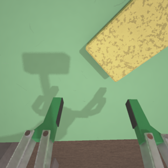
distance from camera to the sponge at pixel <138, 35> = 0.110 meters
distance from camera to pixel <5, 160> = 1.066 meters
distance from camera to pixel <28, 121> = 0.244 meters
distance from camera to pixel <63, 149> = 1.917 meters
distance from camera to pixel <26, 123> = 0.247 meters
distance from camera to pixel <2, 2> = 0.129 meters
